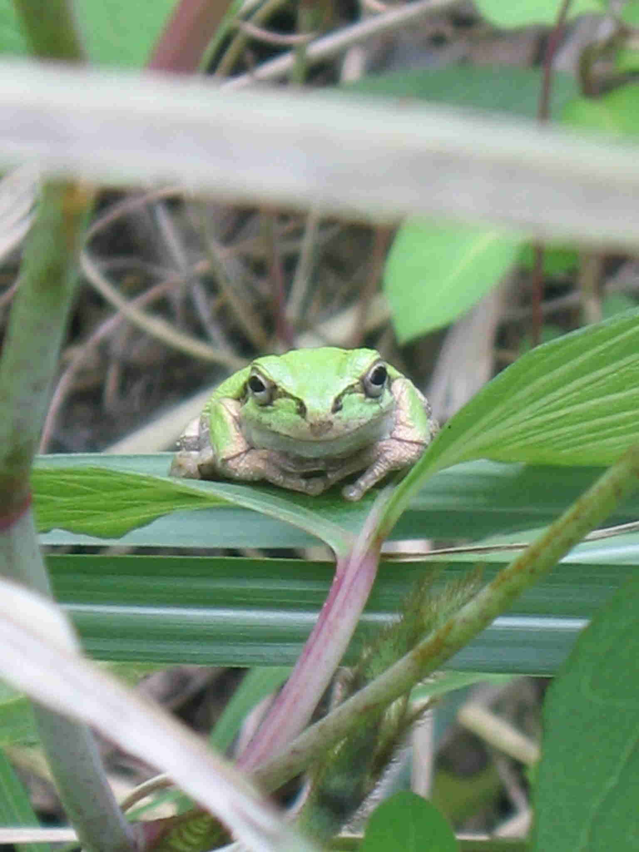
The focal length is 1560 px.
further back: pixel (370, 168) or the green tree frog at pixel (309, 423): green tree frog at pixel (309, 423)
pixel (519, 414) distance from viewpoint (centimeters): 10.6
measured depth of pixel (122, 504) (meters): 0.115
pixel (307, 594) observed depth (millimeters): 119
